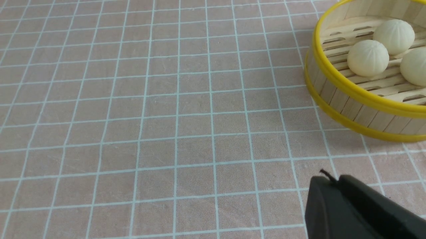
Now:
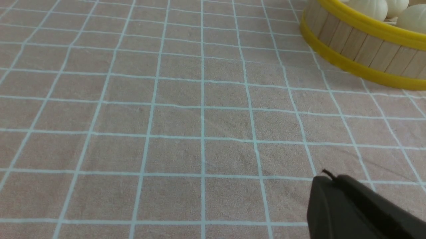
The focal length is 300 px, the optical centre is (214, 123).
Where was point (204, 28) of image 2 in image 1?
[213, 92]
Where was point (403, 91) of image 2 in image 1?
[403, 145]
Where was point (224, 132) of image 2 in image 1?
[235, 222]
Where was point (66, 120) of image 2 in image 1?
[111, 226]
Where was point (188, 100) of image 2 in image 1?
[203, 189]
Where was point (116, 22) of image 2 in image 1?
[136, 101]
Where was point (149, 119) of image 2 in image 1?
[174, 215]
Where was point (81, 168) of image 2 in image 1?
out of view
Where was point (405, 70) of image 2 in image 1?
[403, 130]
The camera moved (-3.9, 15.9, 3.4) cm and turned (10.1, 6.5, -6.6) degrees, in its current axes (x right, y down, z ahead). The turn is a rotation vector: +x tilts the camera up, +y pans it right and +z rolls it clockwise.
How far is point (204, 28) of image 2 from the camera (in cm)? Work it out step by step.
Match in image 1: (213, 92)
Lens distortion: small
With the camera's turn undone = (213, 92) rotated by (-10.1, -6.5, 6.6) degrees = (179, 143)
Disparity in y = 143 - 28 = 115 px
Pixels from centre = 143 - 123 = 20 px
Depth = (focal length · move down - pixels from centre · move ahead) / disparity = (300 · 15.9 - 20 · 3.4) / 115 = (4770 - 68) / 115 = 4702 / 115 = 40.9 cm
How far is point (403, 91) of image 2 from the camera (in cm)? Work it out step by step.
Match in image 1: (403, 145)
Lens distortion: small
With the camera's turn undone = (403, 145) rotated by (-10.1, -6.5, 6.6) degrees = (357, 216)
Disparity in y = 216 - 91 = 125 px
Pixels from centre = 216 - 123 = 93 px
Depth = (focal length · move down - pixels from centre · move ahead) / disparity = (300 · 15.9 - 93 · 3.4) / 125 = (4770 - 316.2) / 125 = 4453.8 / 125 = 35.6 cm
